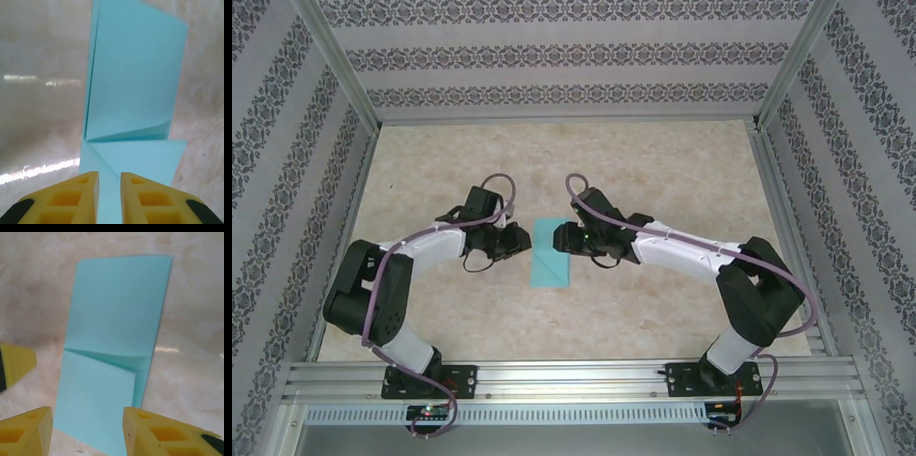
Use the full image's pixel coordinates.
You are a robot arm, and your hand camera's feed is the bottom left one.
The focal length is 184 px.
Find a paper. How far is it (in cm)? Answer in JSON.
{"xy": [117, 321], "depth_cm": 17.5}
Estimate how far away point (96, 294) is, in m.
0.185
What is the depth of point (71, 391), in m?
0.200
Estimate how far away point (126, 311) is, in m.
0.170
